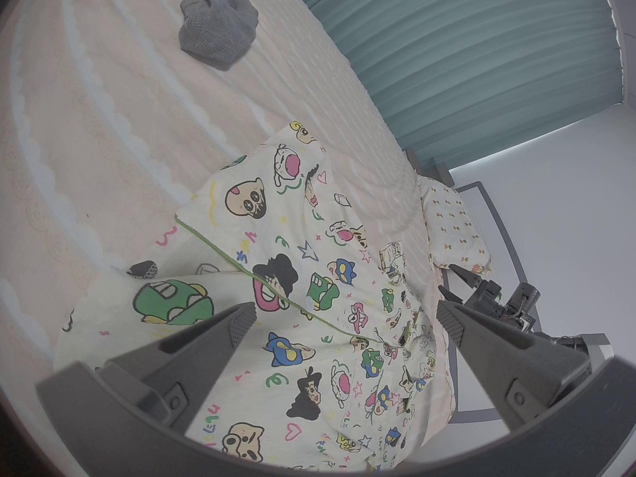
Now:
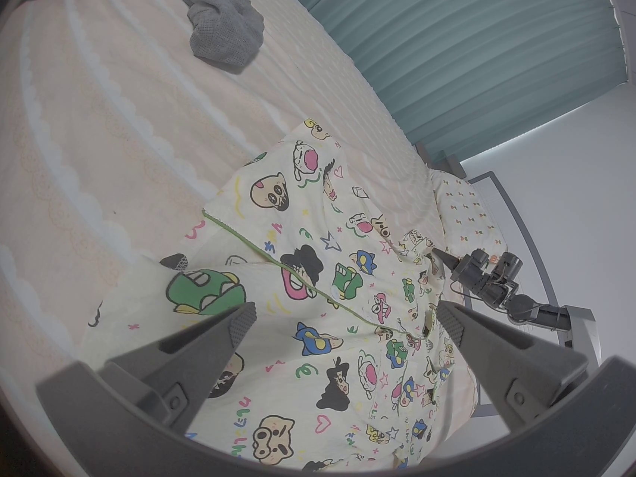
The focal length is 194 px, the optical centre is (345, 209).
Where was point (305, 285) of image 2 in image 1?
[278, 297]
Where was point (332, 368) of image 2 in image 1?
[303, 378]
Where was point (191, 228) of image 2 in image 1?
[162, 234]
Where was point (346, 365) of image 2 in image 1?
[319, 375]
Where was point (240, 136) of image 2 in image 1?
[220, 137]
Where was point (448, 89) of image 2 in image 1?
[442, 97]
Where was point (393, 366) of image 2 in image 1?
[368, 375]
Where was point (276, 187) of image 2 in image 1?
[253, 193]
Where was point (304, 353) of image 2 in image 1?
[274, 364]
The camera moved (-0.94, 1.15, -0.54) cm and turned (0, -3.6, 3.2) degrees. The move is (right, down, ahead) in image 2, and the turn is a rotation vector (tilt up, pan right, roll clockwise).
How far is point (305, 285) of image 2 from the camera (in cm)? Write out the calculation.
Match in image 1: (278, 297)
Lens distortion: too large to triangulate
Estimated depth ≈ 17.2 cm
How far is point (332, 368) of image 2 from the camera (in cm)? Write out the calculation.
Match in image 1: (303, 378)
Lens distortion: too large to triangulate
Estimated depth ≈ 16.1 cm
